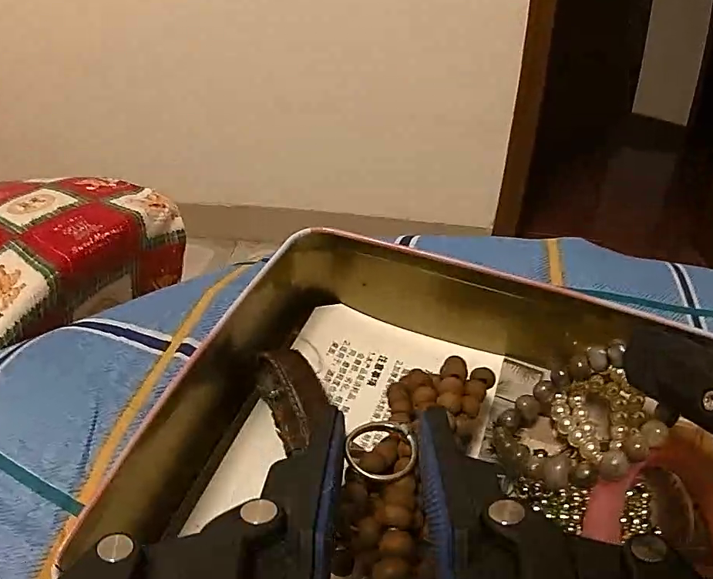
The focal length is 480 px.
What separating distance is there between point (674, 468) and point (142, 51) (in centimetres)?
134.4

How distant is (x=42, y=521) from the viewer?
0.410 ft

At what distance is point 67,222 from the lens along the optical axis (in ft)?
1.098

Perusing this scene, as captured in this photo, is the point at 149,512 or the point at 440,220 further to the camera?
the point at 440,220

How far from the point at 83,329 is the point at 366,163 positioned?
43.03 inches

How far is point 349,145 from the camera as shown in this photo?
1.189m

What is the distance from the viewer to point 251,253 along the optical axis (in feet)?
4.438

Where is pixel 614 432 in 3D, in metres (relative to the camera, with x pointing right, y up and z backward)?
(0.089, -0.049, -0.141)

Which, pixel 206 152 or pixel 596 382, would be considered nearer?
pixel 596 382

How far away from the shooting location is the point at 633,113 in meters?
2.413

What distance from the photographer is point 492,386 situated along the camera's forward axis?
175 mm

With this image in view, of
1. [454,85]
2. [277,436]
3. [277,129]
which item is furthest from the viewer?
[277,129]

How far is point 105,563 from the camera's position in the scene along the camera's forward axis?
6.1 centimetres

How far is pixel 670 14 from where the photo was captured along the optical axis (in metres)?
1.956

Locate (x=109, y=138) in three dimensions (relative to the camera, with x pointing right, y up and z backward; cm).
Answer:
(-74.2, 45.1, -123.1)

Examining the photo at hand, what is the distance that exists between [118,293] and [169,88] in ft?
3.277

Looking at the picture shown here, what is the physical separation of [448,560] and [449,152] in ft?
3.899

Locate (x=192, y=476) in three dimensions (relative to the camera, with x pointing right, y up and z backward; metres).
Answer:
(-0.053, -0.060, -0.138)

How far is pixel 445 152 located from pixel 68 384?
3.711ft

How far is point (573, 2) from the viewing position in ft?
6.742

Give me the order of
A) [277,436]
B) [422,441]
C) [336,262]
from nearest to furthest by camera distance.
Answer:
[422,441]
[277,436]
[336,262]

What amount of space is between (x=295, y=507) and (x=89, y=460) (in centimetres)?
10.9

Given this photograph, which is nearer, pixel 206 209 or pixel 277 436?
pixel 277 436
